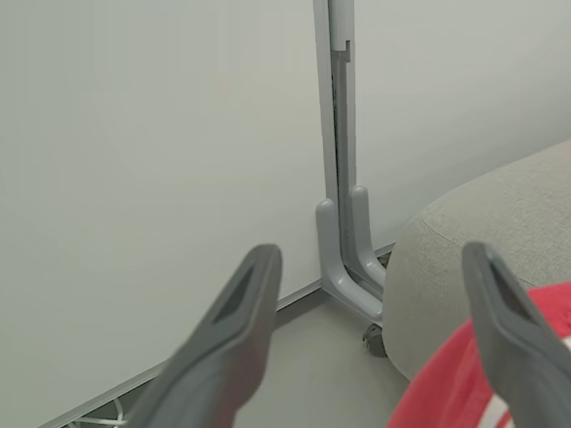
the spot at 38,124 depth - 575 millimetres
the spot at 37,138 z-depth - 579 millimetres
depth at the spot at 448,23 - 834 millimetres
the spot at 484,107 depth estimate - 974 millimetres
